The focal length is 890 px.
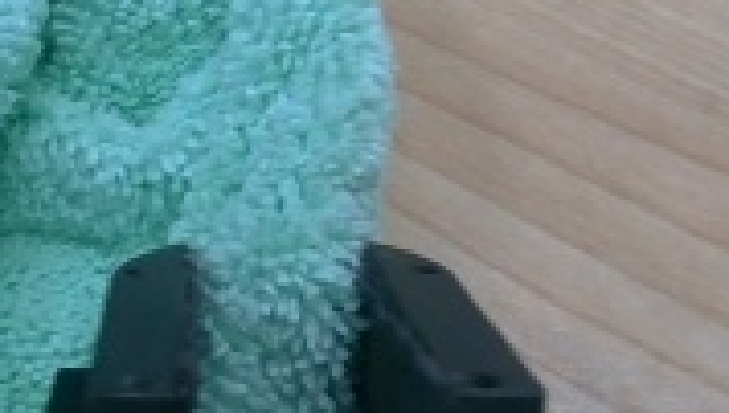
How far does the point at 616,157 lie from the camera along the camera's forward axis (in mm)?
135

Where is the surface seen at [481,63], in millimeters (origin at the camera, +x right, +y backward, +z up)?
(17, -148, 22)

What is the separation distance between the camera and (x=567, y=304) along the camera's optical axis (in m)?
0.121

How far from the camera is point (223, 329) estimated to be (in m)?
0.089

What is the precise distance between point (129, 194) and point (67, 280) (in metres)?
0.014

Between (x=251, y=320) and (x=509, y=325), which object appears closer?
(x=251, y=320)

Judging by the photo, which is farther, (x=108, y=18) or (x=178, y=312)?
(x=108, y=18)

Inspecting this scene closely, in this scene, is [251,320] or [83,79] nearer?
[251,320]

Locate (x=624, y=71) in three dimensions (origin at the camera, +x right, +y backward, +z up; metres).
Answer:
(0.038, -0.145, 0.020)

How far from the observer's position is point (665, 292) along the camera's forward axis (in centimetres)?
12.2

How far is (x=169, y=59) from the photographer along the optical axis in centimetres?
12.7

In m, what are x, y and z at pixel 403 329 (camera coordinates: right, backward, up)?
(0.003, -0.082, -0.011)

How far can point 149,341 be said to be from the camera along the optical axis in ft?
0.248

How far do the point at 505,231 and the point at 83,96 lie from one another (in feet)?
0.205

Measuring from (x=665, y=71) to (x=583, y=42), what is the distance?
1.3 cm

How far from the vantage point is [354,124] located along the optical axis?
10.2 cm

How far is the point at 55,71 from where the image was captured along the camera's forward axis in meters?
0.125

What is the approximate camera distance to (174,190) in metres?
0.111

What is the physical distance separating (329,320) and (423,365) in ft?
0.055

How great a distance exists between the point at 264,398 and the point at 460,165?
0.059 meters
